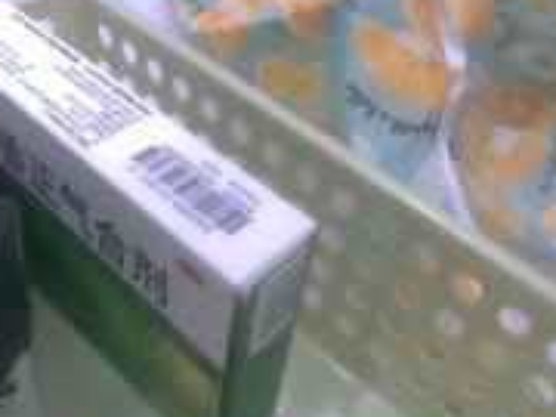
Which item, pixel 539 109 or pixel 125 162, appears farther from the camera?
pixel 539 109

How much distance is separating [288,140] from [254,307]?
0.237 feet

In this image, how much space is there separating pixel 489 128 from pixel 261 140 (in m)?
0.164

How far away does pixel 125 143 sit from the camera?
17.6 centimetres

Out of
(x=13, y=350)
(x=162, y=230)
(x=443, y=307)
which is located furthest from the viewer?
(x=443, y=307)

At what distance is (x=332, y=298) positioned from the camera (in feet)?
0.763

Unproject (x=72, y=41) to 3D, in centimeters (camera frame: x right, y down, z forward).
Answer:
(-8.2, -6.7, 26.3)

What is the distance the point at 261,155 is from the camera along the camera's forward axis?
22.6cm

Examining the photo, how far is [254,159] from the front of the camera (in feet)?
0.751

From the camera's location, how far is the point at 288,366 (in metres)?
0.241

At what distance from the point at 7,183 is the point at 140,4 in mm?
223

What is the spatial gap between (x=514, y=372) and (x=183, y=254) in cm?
10.2

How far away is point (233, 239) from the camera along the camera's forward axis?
0.157 meters

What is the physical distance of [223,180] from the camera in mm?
170

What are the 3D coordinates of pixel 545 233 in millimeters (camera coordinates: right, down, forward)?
(119, 11, 303)

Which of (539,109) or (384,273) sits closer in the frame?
(384,273)

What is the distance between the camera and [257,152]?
0.741 feet

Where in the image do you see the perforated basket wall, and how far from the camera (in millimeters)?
[471,341], 199 millimeters

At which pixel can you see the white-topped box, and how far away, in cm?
(134, 186), 16.6 cm
